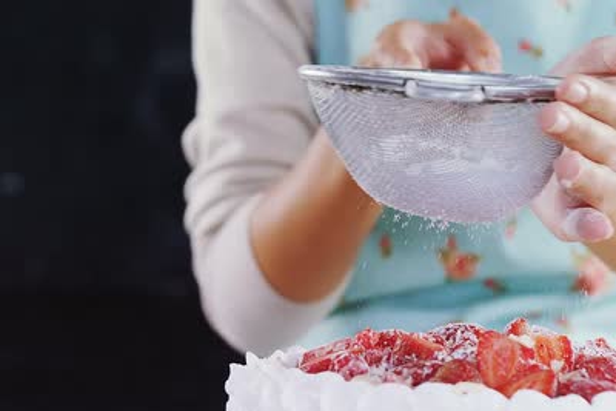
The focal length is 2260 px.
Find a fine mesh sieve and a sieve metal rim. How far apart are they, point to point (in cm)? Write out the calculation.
Fine mesh sieve: at (439, 137), depth ~ 117.9 cm
Sieve metal rim: at (439, 83), depth ~ 112.6 cm
Difference in the image plane ~ 2.4 cm
Depth difference = 117.9 - 112.6 = 5.3 cm
Distance = sqrt(difference in the image plane**2 + depth difference**2) = sqrt(2.4**2 + 5.3**2) = 5.8 cm
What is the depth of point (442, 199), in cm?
121.0
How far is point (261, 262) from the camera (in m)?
1.54
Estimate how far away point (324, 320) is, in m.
1.62
